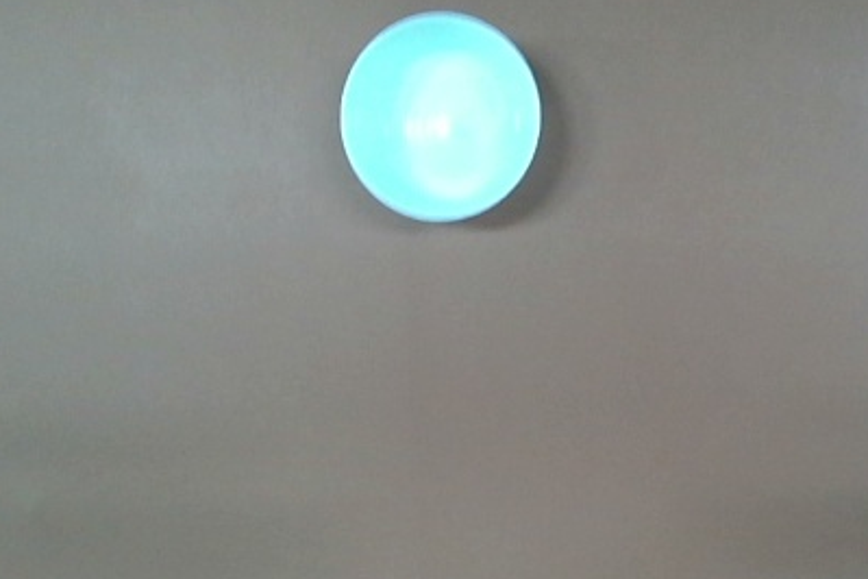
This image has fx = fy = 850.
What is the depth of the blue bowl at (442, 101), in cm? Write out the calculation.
Actual size ~ 12.5 cm
Opposite edges: (441, 11), (441, 220)
Apparent size = 220 - 11 = 209 px
Depth = focal length * actual size / apparent size = 850 * 12.5 / 209 = 50.8 cm
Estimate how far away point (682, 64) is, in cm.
52.3
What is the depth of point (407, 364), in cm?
55.1
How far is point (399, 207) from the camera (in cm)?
52.2
